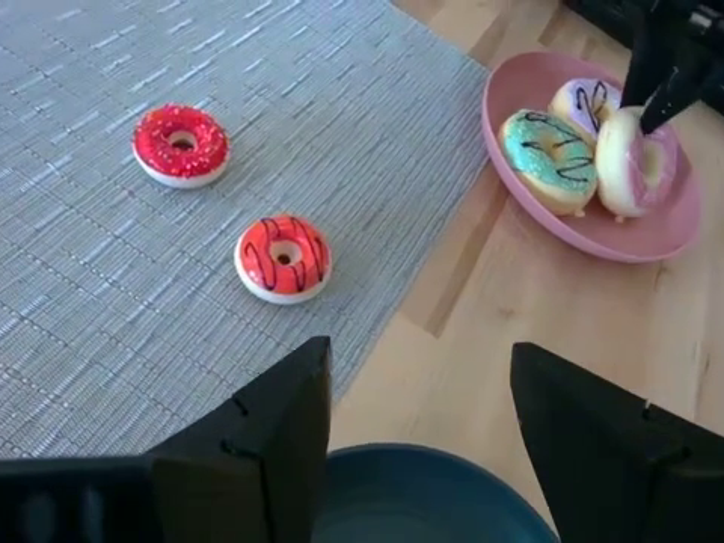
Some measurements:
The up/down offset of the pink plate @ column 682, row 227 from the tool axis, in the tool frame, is 1.6 in down.
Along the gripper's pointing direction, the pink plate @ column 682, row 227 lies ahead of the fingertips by 11.3 in.
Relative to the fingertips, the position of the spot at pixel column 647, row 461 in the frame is lower.
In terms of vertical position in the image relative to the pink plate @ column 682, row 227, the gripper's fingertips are further down.
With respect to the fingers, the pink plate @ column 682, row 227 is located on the right.
